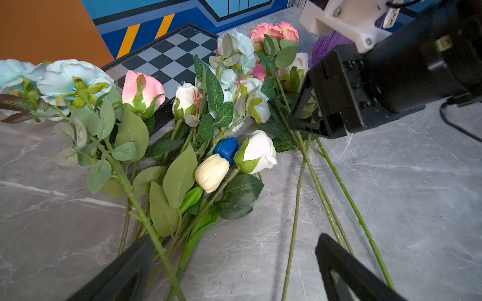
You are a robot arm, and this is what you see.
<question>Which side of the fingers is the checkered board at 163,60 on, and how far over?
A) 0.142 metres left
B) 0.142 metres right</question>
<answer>A</answer>
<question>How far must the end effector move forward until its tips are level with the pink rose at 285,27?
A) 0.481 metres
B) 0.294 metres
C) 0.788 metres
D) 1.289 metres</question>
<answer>B</answer>
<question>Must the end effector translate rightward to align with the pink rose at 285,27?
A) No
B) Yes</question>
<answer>B</answer>
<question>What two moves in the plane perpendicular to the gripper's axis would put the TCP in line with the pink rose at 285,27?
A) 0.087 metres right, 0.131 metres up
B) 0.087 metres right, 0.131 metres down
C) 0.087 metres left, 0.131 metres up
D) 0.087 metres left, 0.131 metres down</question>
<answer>A</answer>
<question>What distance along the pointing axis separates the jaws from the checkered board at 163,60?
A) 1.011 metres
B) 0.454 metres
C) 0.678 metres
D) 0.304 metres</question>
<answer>D</answer>
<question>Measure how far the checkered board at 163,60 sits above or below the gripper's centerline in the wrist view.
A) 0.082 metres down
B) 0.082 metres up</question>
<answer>B</answer>
